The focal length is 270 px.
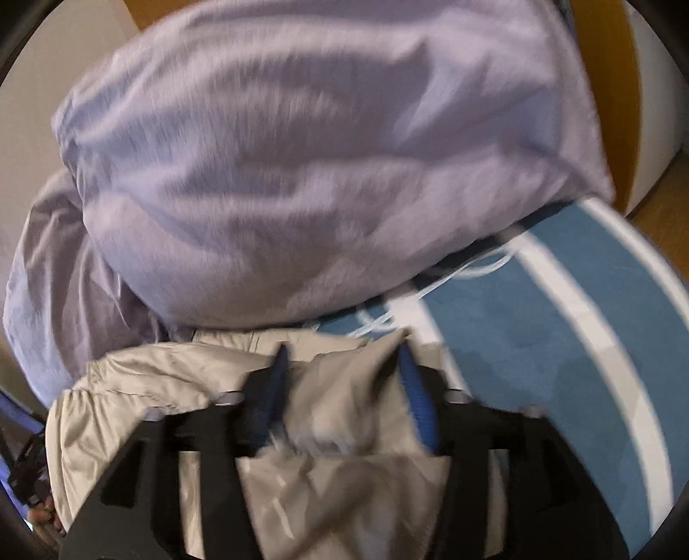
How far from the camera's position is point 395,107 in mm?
158

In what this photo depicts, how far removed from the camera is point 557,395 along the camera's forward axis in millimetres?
124

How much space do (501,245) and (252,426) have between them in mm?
245

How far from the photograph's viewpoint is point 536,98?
13.5 cm

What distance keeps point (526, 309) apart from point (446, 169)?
0.421 feet

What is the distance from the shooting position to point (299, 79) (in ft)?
0.434

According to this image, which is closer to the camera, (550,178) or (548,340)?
(548,340)

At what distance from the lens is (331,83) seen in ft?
0.456

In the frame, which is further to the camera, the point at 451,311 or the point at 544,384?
the point at 451,311

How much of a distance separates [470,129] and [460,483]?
0.720 feet

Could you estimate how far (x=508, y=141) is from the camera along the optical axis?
173 millimetres

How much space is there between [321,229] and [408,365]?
110 mm

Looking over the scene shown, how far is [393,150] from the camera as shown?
17.8 centimetres

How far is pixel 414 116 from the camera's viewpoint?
0.162 m

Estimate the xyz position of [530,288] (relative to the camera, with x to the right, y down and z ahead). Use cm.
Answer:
(15.7, 0.6, 18.1)

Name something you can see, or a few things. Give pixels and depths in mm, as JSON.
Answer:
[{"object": "blue striped cover", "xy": [560, 345], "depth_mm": 143}]

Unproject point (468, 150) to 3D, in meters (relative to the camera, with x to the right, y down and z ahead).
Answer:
(0.101, -0.106, 0.179)
